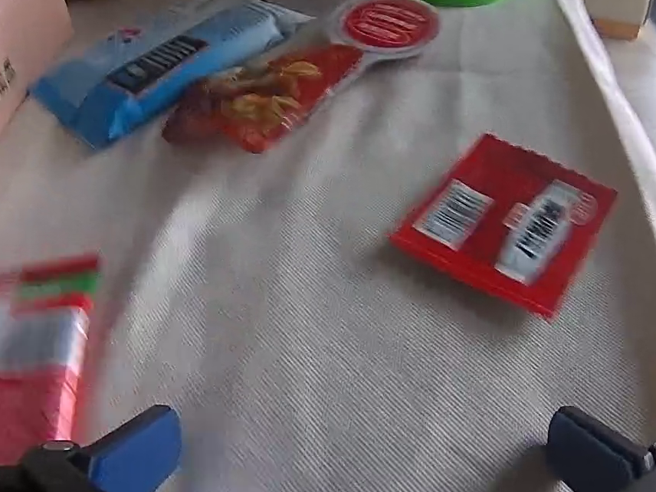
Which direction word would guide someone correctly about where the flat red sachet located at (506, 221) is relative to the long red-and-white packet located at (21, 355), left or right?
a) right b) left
a

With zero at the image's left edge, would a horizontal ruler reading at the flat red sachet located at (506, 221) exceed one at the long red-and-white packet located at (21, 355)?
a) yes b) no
a

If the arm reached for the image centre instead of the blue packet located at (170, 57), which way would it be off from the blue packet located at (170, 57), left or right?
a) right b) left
a

